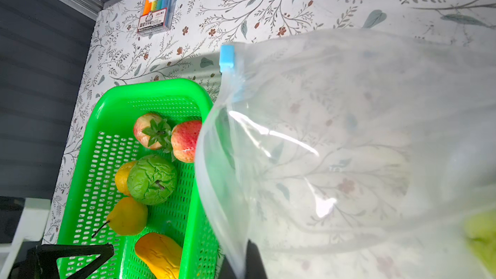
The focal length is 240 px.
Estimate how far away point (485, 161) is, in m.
0.20
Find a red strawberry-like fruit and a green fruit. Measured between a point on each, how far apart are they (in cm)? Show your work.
Red strawberry-like fruit: at (186, 131), depth ≈ 33.3 cm
Green fruit: at (151, 181), depth ≈ 33.4 cm
Gap across the image ≈ 8.2 cm
Depth gap = 33.4 − 33.3 = 0.1 cm
Total distance = √(gap across the image² + depth gap²) = √(8.2² + 0.1²) = 8.2 cm
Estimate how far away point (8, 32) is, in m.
0.58
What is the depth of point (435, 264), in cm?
20.7
